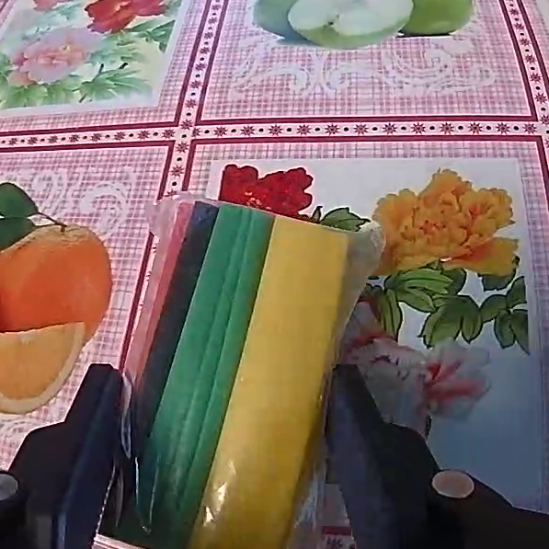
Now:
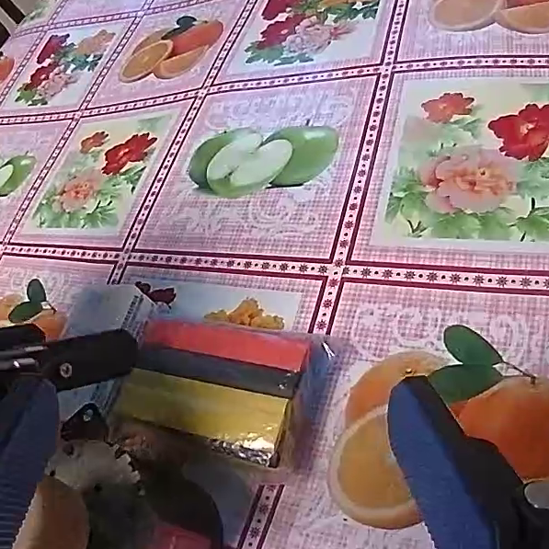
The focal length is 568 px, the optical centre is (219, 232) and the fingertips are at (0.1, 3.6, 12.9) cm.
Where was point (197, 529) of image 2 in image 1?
out of view
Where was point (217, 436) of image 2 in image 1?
out of view
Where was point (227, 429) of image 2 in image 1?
out of view
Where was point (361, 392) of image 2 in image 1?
out of view
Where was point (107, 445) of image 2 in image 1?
out of view
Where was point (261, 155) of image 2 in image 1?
out of view
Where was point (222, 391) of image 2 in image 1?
out of view
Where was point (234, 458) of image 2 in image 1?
out of view
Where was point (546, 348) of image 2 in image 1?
[81, 198]
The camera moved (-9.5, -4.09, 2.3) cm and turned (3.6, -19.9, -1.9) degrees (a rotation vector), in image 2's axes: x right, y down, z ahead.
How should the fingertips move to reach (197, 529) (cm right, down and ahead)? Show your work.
Same point in image 1: out of view, so can't triangulate
Depth ≈ 17.7 cm
Right of the camera ≈ -0.8 cm
Down from the camera ≈ 10.3 cm
Offset = (right, down, depth) - fingertips = (-0.8, 10.3, 17.7) - (0.1, 3.6, 12.9) = (-0.9, 6.7, 4.8) cm
Between the fingers? no
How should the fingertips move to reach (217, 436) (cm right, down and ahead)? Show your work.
Same point in image 1: out of view, so can't triangulate
Depth ≈ 19.6 cm
Right of the camera ≈ -0.1 cm
Down from the camera ≈ 7.4 cm
Offset = (right, down, depth) - fingertips = (-0.1, 7.4, 19.6) - (0.1, 3.6, 12.9) = (-0.2, 3.8, 6.7) cm
Between the fingers? no
